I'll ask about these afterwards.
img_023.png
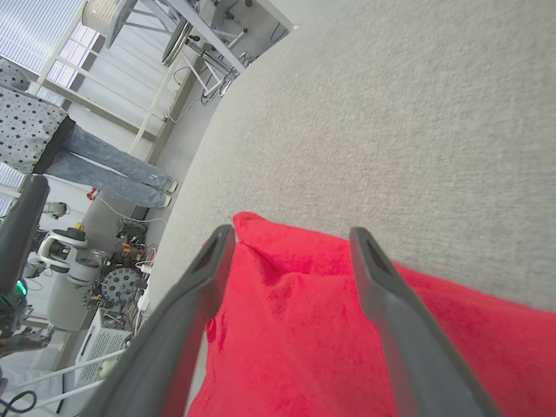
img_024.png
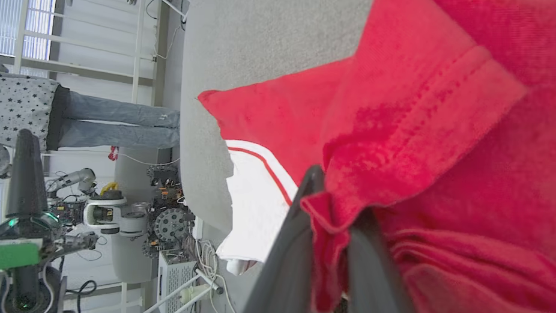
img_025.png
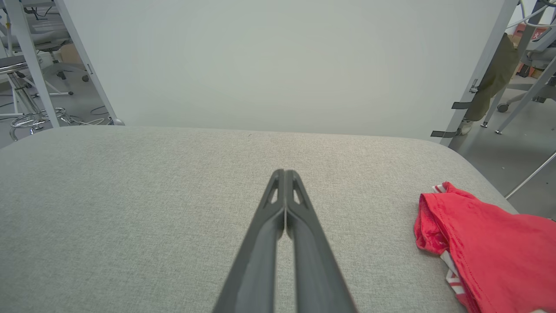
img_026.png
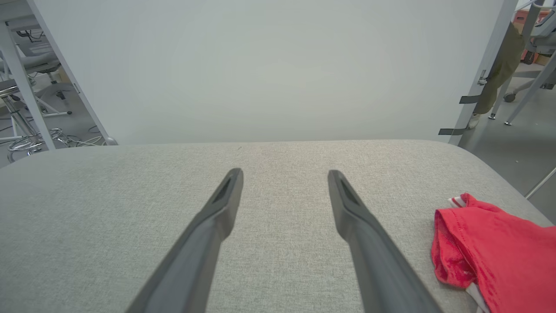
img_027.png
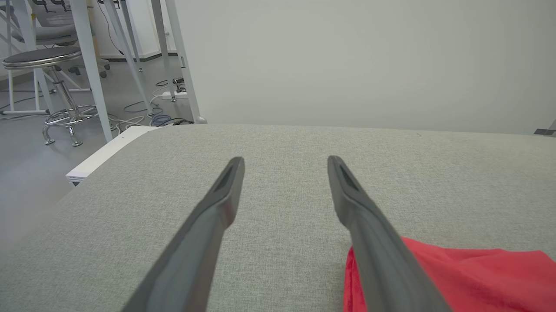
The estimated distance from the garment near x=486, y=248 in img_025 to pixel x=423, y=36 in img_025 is 0.493 meters.
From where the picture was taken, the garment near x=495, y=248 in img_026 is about 0.199 meters away.
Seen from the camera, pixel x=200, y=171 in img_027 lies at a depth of 0.344 meters.
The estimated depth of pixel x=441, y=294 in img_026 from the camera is 0.192 meters.
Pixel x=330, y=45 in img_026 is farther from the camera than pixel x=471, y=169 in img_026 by 0.161 meters.
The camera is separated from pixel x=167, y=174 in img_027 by 0.342 meters.
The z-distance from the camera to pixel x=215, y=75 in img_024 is 0.432 meters.
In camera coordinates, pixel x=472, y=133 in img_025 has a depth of 1.305 meters.
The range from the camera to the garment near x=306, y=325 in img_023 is 0.155 meters.
